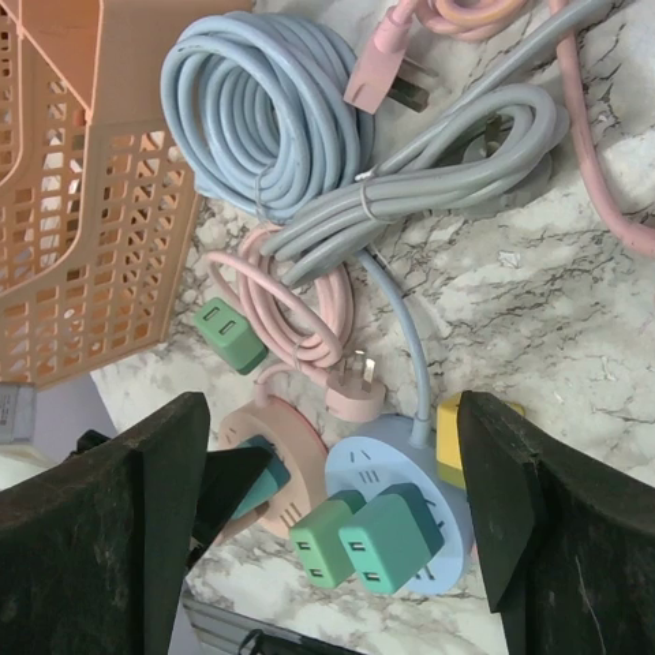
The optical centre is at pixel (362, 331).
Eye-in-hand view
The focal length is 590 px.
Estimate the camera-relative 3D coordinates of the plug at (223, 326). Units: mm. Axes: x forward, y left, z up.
(403, 94, 3)
